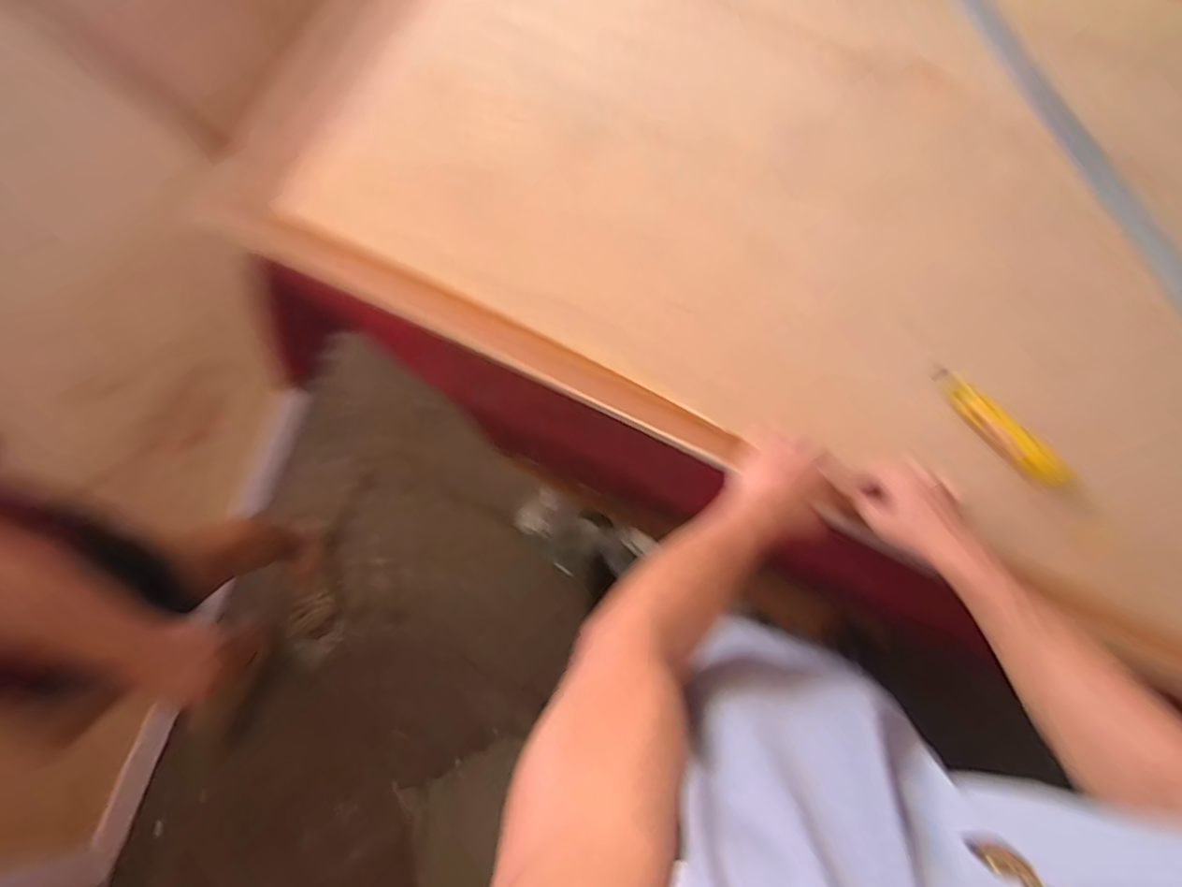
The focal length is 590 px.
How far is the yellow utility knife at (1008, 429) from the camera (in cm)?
63.0
